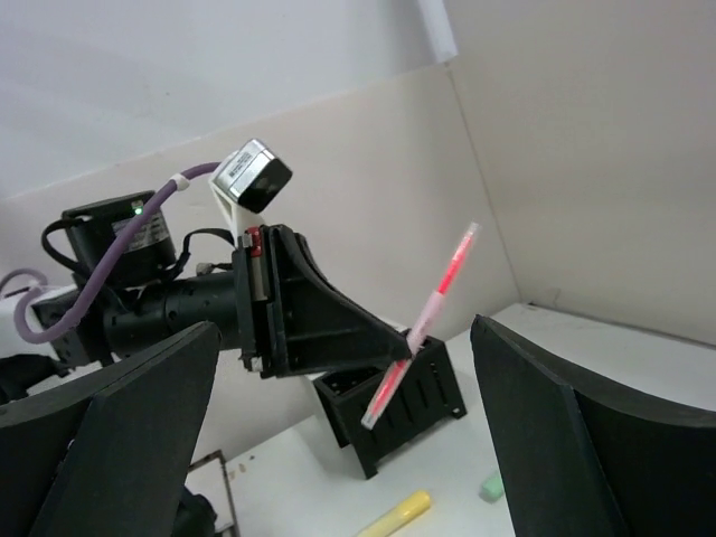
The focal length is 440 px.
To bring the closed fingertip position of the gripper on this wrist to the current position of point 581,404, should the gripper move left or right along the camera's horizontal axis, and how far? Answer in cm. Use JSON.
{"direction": "right", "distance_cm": 4.4}

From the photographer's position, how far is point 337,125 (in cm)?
86.1

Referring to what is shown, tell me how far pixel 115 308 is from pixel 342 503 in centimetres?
43.4

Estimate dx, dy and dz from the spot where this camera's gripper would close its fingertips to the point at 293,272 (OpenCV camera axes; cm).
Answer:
(-3.9, -1.9, 14.6)

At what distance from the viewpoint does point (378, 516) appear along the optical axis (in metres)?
0.555

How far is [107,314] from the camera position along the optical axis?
0.307 metres

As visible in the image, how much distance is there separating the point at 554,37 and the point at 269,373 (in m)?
0.704

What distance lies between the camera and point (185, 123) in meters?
0.773

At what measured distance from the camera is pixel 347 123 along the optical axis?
0.869 metres

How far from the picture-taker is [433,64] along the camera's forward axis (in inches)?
36.80

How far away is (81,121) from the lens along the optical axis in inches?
28.27

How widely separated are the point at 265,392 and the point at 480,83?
741mm

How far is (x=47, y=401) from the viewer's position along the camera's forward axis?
8.2 cm

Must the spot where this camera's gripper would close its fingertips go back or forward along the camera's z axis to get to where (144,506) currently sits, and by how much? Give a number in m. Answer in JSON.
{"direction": "back", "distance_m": 0.051}

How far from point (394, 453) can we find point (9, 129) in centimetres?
78.1

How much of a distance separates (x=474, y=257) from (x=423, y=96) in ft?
1.201

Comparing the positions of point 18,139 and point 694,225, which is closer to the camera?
point 694,225

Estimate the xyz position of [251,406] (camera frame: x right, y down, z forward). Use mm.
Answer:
(-207, 257, 838)

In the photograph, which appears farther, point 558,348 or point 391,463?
point 558,348

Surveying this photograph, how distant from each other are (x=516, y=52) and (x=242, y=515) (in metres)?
0.878

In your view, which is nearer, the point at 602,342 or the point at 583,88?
the point at 583,88

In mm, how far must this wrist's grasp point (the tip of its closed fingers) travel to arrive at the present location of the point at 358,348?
144

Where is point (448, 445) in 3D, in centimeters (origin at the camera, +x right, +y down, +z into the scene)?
(12.7, 25.1, 63.5)

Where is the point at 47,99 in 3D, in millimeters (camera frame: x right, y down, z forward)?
(-502, -277, 700)

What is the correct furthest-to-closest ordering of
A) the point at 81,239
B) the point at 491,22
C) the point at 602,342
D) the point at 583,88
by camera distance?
the point at 491,22
the point at 602,342
the point at 583,88
the point at 81,239

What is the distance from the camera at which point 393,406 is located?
0.628 metres

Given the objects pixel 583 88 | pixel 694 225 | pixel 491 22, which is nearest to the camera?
pixel 694 225
